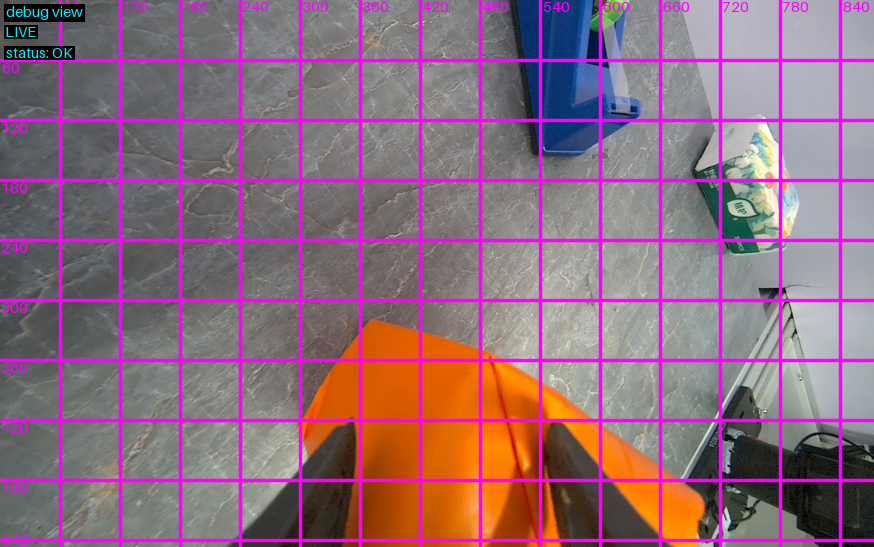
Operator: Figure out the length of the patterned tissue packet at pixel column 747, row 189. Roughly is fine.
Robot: 160 millimeters
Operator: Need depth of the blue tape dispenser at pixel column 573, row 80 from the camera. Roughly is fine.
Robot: 235 millimeters
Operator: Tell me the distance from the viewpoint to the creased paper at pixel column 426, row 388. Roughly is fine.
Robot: 96 millimeters
